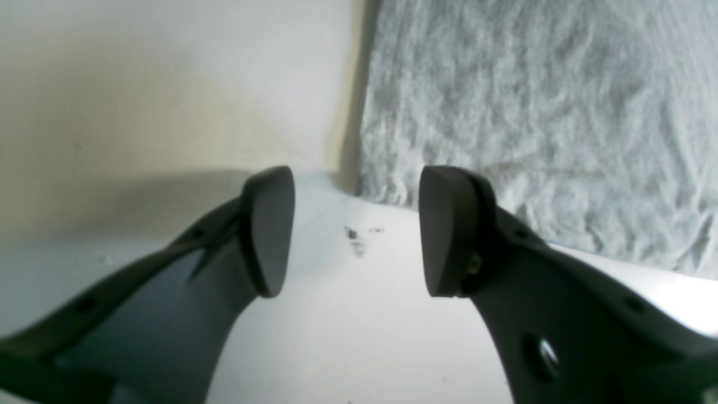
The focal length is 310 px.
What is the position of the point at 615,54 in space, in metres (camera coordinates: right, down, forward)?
(0.116, -0.070, 0.140)

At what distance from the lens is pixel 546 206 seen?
0.401 ft

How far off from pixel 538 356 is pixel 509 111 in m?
0.090

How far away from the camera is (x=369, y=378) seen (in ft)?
0.317

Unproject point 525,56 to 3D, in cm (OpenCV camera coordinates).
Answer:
(6.5, -6.0, 12.2)

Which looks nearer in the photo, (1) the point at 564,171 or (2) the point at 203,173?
(2) the point at 203,173

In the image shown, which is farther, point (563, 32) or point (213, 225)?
point (563, 32)

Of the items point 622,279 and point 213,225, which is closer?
point 213,225

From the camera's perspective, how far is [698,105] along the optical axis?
16.2 cm

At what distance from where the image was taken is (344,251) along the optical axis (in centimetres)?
9.5

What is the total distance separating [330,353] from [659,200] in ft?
0.563

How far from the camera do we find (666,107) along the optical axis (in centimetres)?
15.2

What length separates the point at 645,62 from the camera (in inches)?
5.81

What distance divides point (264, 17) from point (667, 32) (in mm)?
201

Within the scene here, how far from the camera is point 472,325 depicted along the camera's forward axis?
0.362ft

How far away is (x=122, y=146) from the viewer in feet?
0.250
